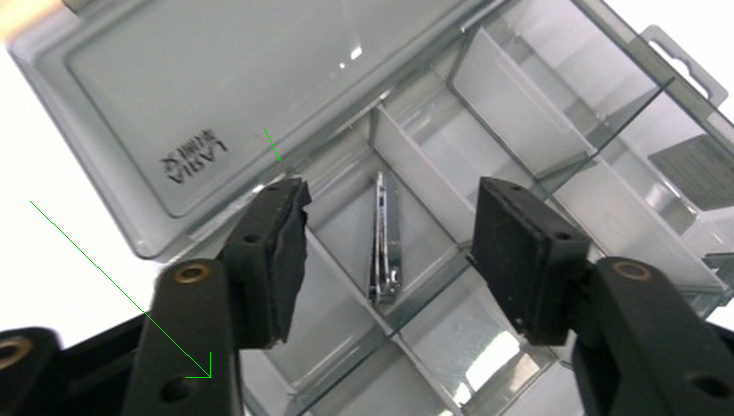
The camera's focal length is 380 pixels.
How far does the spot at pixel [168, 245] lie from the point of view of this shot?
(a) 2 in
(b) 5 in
b
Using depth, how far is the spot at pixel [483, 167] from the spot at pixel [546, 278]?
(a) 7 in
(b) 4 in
b
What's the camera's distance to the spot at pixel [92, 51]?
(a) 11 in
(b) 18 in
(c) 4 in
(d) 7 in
d
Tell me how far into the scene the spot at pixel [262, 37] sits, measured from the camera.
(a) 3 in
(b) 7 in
b
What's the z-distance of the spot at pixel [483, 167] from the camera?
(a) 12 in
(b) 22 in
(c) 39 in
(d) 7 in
d
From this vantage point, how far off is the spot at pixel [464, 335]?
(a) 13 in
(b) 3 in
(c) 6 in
c
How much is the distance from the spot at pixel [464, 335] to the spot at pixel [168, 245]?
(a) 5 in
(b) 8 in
a
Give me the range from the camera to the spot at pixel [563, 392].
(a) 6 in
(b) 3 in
a
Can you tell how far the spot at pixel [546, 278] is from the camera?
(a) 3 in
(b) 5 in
a
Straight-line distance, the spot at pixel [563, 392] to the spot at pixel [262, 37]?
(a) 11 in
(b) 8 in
b
